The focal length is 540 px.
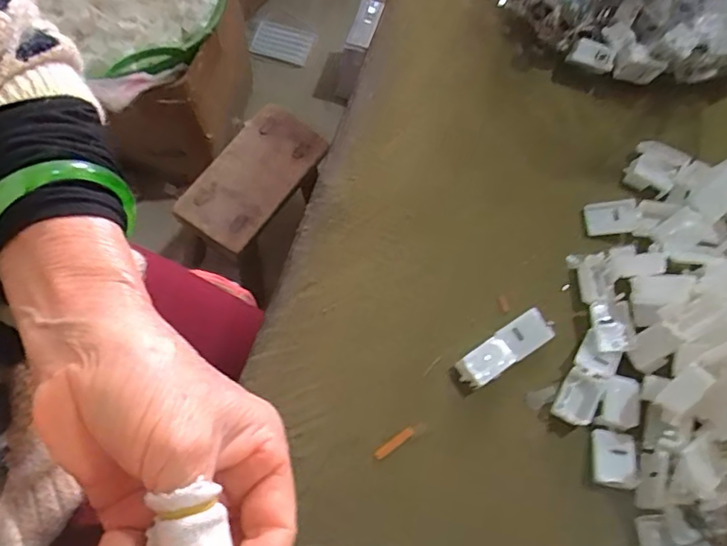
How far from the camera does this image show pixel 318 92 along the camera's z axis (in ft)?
3.879

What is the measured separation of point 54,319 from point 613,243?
291mm

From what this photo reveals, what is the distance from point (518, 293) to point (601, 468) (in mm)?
98

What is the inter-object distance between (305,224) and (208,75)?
712 mm

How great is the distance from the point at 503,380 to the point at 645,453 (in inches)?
3.13

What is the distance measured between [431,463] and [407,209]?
14.3 cm

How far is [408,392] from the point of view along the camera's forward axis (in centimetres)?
27.9

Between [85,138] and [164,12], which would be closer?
[85,138]

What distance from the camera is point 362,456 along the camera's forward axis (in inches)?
10.50

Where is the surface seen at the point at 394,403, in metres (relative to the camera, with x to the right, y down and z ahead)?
(0.016, 0.066, 0.276)

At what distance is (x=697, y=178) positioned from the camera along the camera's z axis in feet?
1.071

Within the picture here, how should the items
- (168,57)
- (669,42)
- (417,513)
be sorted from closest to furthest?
1. (417,513)
2. (669,42)
3. (168,57)

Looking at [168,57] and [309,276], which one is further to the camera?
[168,57]

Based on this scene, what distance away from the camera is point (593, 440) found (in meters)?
0.279

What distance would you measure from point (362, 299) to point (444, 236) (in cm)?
6.6

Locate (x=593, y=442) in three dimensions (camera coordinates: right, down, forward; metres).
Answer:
(0.116, 0.086, 0.279)

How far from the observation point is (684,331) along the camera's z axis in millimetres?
272

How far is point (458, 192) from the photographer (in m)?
0.335

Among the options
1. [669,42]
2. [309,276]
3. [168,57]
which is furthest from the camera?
[168,57]

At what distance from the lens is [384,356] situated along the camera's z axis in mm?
284

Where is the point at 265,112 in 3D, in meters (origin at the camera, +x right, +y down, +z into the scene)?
(-0.159, -0.262, 0.882)

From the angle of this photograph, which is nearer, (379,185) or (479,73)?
(379,185)

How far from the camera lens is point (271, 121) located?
0.877m
